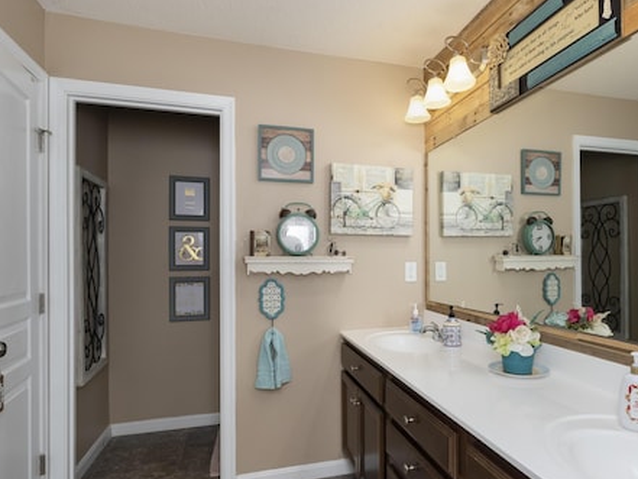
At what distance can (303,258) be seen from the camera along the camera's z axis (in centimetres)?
229

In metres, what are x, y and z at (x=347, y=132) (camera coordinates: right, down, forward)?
(0.19, -0.65, 2.49)

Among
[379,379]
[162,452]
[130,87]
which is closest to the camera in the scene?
[379,379]

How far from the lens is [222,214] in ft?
7.72

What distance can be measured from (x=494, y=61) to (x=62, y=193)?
2219 millimetres

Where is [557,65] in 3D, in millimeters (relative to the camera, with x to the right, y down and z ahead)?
(908, -657, 1447)

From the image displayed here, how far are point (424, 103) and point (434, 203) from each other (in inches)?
23.5

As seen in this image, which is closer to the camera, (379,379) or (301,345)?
(379,379)

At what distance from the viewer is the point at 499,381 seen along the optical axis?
1.40 metres

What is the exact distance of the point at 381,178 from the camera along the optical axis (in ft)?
8.13

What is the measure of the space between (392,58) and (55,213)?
2.04 meters

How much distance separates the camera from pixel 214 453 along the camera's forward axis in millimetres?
2759

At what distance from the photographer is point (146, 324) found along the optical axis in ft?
10.6

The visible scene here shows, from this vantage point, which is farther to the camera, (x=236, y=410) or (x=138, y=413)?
(x=138, y=413)

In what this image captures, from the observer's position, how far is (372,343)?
2079 millimetres

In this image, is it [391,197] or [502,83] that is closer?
[502,83]

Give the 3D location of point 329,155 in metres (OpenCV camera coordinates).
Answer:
(0.08, -0.50, 2.47)

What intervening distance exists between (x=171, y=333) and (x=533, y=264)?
2710 mm

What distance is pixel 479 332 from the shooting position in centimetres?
184

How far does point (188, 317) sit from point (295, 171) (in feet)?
5.31

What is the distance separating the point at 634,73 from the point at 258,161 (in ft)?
5.94

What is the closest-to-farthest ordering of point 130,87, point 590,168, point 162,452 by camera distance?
point 590,168 → point 130,87 → point 162,452

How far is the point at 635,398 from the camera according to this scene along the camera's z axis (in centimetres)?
94
